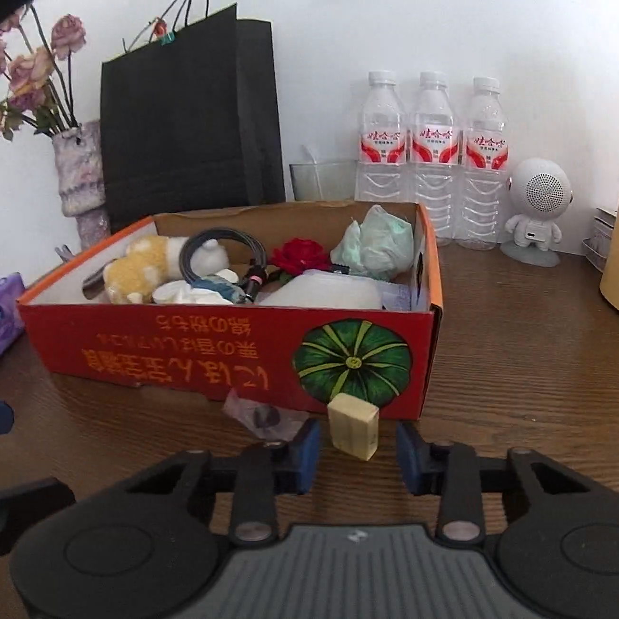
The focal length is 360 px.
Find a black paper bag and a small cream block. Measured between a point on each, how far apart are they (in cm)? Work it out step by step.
Black paper bag: pixel (189, 110), depth ≈ 31.8 cm
Small cream block: pixel (353, 417), depth ≈ 15.7 cm
Gap in the image plane ≈ 36.7 cm
Depth gap = 31.8 − 15.7 = 16.1 cm
Total distance = √(gap in the image plane² + depth gap²) = √(36.7² + 16.1²) = 40.1 cm
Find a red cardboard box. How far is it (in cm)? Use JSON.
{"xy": [290, 357], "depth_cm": 17.5}
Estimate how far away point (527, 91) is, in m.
0.34
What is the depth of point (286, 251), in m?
0.34
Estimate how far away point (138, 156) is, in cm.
35.7
